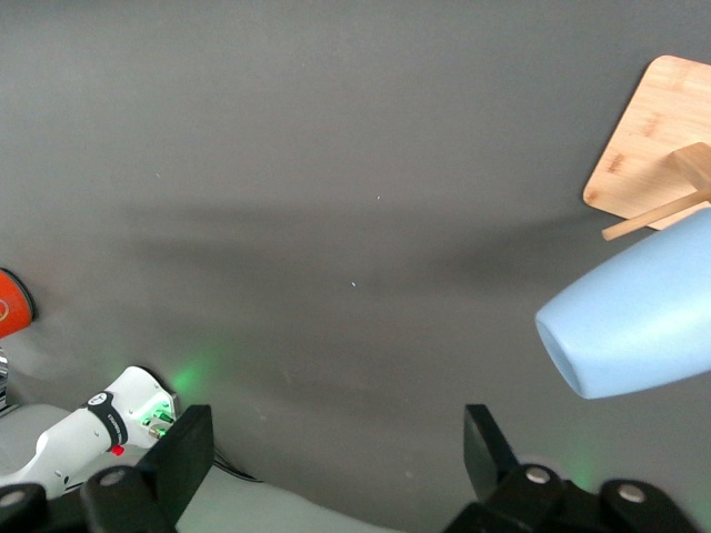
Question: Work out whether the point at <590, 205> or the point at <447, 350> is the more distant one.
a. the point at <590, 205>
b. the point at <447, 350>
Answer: b.

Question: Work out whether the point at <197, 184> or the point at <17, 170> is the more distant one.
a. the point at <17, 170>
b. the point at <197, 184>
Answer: a.

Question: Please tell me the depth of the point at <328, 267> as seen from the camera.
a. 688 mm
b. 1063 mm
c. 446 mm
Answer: a.

